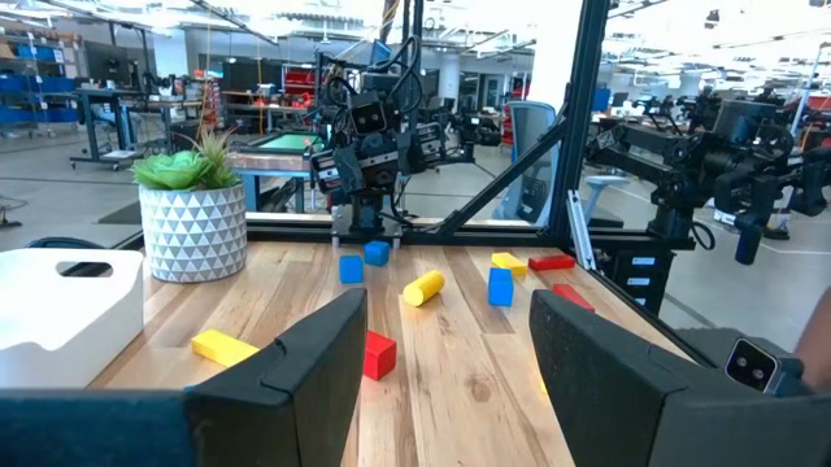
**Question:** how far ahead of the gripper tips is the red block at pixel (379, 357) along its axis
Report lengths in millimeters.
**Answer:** 235 millimeters

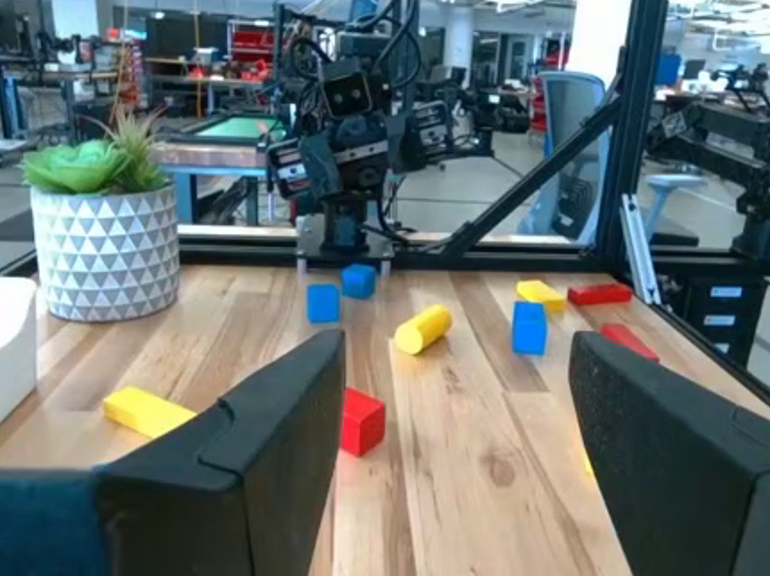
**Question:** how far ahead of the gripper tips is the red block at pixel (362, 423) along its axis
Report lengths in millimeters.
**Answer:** 235 millimeters

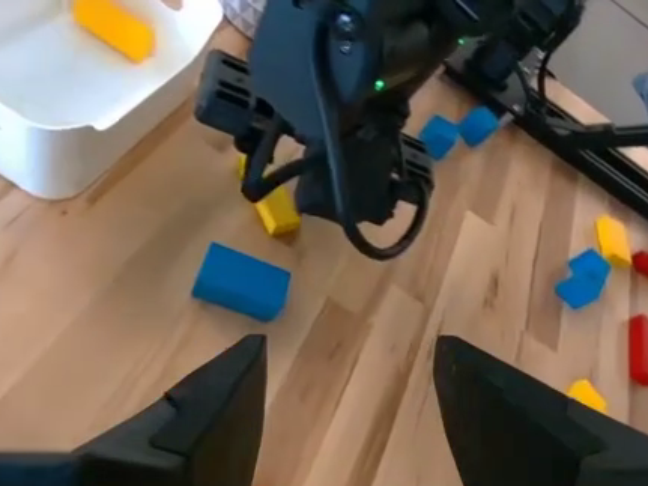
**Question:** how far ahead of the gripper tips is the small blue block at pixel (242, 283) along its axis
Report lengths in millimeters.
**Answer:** 213 millimeters

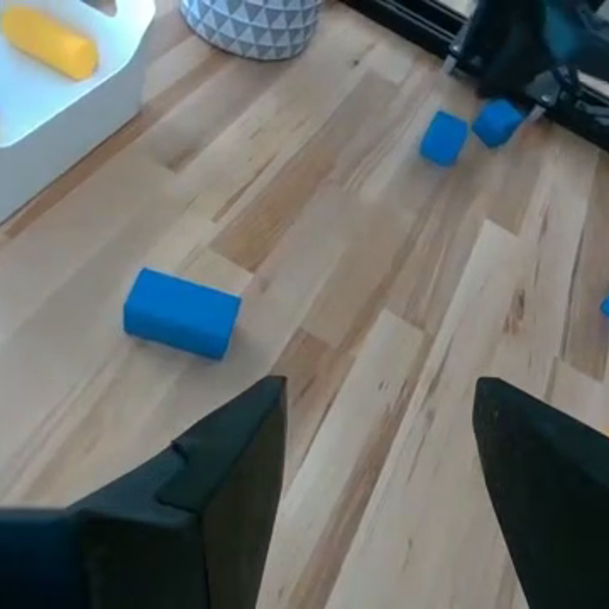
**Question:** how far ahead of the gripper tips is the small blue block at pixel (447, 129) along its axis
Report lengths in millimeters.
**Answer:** 422 millimeters

